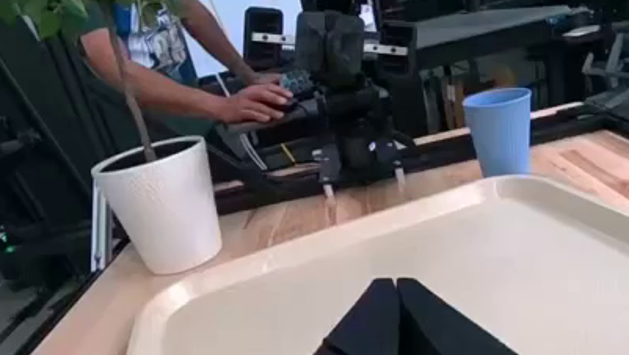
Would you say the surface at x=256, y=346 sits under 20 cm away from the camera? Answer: no
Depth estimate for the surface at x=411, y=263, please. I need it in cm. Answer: ~49.9 cm
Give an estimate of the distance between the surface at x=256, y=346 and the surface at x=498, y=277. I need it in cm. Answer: ~21.8 cm
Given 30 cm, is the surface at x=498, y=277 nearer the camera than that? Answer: no
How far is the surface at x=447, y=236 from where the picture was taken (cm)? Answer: ~53.6 cm
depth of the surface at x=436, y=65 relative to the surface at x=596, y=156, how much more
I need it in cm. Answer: ~48.7 cm
